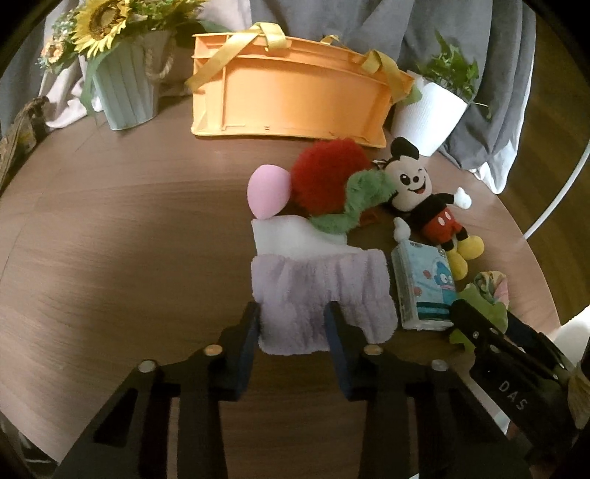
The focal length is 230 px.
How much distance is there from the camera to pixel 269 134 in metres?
0.261

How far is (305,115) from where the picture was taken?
0.259 m

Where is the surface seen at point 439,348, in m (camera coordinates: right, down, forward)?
(0.123, 0.081, 0.146)

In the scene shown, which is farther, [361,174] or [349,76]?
[349,76]

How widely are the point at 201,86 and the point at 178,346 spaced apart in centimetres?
26.8

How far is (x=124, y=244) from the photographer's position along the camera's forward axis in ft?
0.489

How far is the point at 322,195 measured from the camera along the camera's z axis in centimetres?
16.6

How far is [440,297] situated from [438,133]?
0.363 meters

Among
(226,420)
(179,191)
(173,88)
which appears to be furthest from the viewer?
(173,88)

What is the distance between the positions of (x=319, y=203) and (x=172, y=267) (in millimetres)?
120

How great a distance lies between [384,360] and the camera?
67mm

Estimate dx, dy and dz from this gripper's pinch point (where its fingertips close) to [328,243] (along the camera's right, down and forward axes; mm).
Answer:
(28, -40, 47)

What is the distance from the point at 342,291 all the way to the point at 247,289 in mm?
65

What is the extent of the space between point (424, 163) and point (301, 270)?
0.385 m

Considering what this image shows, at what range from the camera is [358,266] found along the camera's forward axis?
0.420 feet

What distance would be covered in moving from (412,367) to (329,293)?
0.064 metres

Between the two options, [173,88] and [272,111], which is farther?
[173,88]

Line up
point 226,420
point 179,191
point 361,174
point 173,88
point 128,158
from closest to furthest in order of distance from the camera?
point 226,420, point 361,174, point 179,191, point 128,158, point 173,88

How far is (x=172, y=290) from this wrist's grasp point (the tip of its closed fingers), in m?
0.083

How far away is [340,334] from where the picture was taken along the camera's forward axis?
8.5 centimetres

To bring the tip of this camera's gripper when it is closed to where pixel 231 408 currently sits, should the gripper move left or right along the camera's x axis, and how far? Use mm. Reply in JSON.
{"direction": "left", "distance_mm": 35}

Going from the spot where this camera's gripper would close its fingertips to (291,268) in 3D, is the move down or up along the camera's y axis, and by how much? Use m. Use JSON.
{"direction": "up", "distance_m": 0.026}

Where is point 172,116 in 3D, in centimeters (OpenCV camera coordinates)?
(-20.1, -22.5, 29.2)

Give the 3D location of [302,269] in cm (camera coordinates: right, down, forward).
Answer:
(0.6, 1.0, 12.3)

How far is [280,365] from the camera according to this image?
12.5cm

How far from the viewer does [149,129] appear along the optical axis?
0.854ft

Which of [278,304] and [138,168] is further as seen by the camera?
[138,168]
